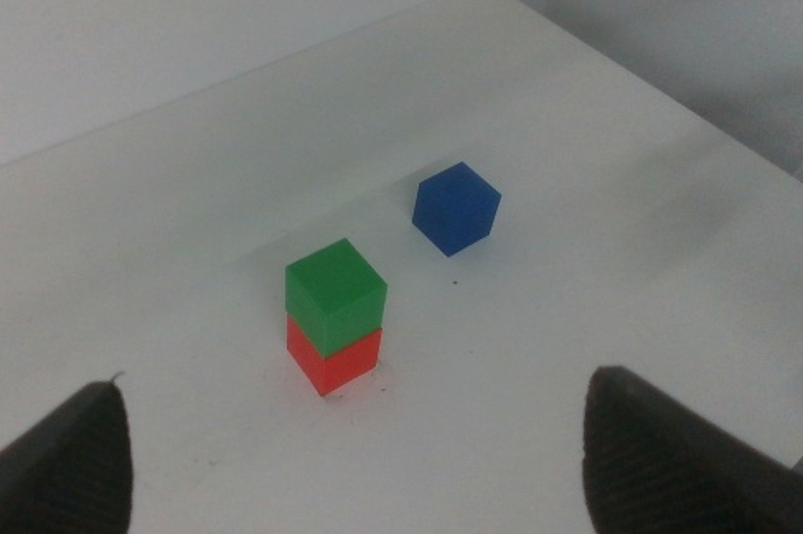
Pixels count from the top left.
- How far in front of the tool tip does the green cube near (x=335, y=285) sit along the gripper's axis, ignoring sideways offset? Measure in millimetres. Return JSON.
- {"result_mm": 342}
